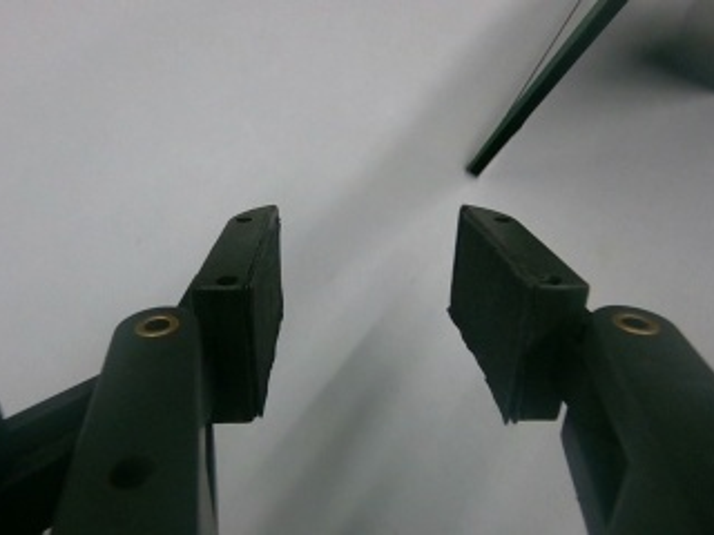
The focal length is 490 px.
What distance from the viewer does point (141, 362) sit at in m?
0.07

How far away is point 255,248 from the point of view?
0.09m

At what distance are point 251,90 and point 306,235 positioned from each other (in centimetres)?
7.2

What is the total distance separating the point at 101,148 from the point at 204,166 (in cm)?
3.9

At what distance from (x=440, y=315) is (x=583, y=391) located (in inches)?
2.89

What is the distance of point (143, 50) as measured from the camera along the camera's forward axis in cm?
19.9

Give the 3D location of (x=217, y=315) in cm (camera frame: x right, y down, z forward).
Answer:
(-2.2, 0.8, 7.6)

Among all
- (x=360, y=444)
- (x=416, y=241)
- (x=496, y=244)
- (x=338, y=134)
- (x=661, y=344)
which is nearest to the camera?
(x=661, y=344)

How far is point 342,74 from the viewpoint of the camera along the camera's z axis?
0.20 meters

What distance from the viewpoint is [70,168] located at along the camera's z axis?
0.544 ft

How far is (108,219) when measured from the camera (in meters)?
0.16

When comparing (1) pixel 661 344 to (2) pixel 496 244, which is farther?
(2) pixel 496 244

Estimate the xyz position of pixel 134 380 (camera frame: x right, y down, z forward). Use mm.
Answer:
(-29, 14, 61)

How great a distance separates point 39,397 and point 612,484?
0.441 feet

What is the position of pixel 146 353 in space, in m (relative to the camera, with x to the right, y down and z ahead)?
(-0.029, 0.012, 0.066)

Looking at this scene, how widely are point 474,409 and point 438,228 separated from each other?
0.195 feet

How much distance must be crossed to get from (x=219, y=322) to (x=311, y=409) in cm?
6.2

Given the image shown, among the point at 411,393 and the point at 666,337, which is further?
the point at 411,393

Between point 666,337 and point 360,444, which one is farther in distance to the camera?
point 360,444

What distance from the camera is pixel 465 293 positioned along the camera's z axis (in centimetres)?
10.4

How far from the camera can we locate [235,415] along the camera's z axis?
82mm

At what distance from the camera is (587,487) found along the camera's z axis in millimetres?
69

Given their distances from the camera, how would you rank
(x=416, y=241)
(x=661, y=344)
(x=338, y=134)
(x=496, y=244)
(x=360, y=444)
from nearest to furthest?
1. (x=661, y=344)
2. (x=496, y=244)
3. (x=360, y=444)
4. (x=416, y=241)
5. (x=338, y=134)
